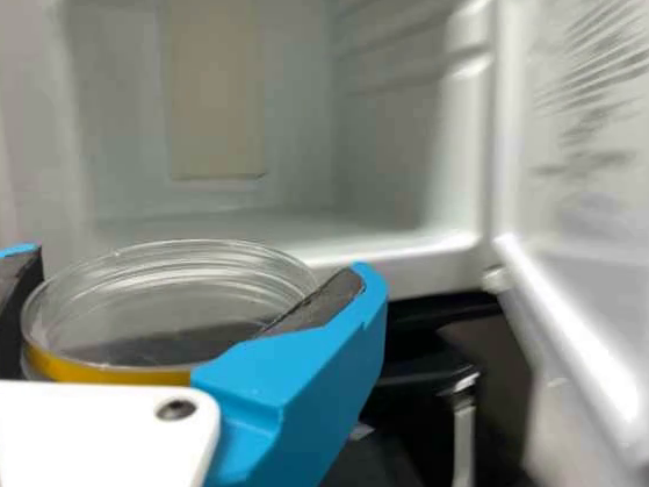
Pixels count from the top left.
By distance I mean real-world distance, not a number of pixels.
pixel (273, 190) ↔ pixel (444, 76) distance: 24.7 centimeters.
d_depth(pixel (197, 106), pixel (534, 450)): 15.6 centimeters.
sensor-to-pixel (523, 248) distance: 33.4 centimeters.
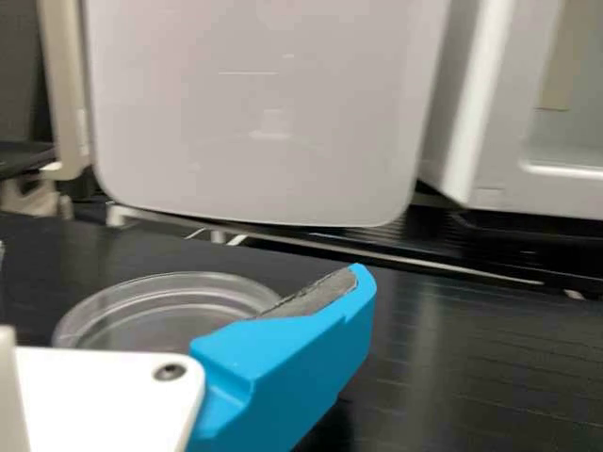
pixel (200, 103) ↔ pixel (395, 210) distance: 18.6 centimeters.
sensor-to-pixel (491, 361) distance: 20.5 centimeters.
